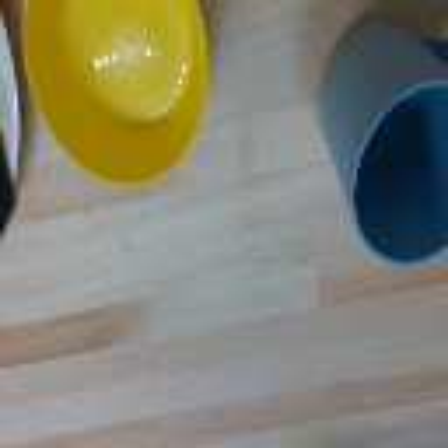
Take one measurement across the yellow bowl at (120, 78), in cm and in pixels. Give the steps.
Real size ≈ 10.7 cm
Edges: (33, 92), (204, 92)
Size in pixels = 204 − 33 = 171 px
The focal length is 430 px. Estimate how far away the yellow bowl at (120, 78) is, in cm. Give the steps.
Depth = focal length × real size / size in pixels = 430 × 10.7 / 171 = 26.9 cm
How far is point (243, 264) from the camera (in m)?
0.351
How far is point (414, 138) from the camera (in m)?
0.287
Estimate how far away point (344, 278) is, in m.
0.356
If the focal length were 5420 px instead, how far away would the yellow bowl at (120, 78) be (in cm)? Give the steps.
Depth = focal length × real size / size in pixels = 5420 × 10.7 / 171 = 339.1 cm
